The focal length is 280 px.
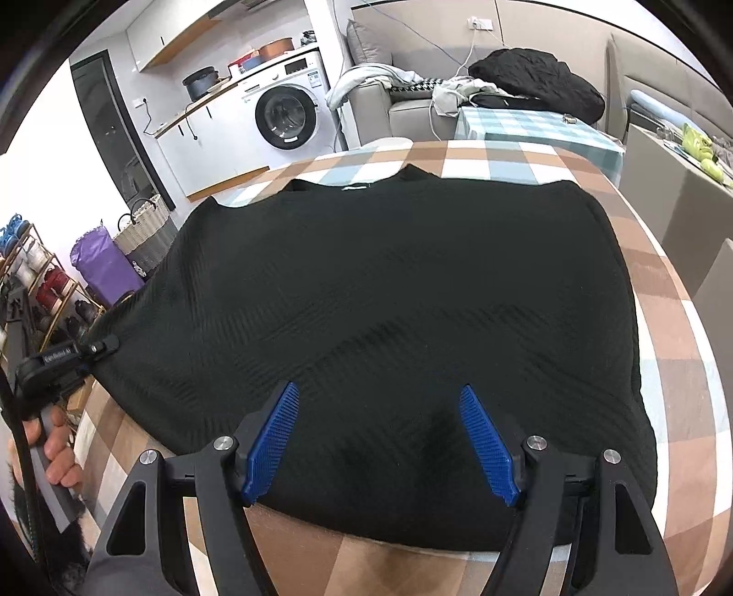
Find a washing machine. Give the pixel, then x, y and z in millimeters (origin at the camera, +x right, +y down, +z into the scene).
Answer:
(284, 115), at (-745, -1592, 1707)

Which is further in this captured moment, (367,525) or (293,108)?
(293,108)

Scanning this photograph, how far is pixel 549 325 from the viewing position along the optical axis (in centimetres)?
16.3

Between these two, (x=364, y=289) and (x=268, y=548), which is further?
(x=364, y=289)

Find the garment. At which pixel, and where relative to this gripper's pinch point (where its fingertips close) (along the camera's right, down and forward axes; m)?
[390, 284], offset (0.007, -0.061, 0.086)

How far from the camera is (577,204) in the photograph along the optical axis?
0.23 m

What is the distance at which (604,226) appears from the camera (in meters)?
0.20

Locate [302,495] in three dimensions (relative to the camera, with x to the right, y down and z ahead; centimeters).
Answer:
(-4.2, 9.9, 12.9)

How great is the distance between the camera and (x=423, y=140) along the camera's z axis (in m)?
1.44

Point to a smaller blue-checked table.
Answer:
(527, 124)

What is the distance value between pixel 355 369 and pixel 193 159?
11.050 feet

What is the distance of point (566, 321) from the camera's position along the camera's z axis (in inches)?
6.37

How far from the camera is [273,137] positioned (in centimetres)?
179.7

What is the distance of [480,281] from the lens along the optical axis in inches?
7.72

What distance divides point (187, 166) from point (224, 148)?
709 millimetres

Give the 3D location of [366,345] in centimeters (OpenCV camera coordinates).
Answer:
(-0.8, 1.8, 18.3)

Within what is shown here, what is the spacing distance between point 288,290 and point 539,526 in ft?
0.75

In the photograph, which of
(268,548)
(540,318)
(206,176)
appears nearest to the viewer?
(268,548)

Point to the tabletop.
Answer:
(678, 367)

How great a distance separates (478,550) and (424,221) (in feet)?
0.86

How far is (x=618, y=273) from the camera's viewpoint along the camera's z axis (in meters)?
0.17
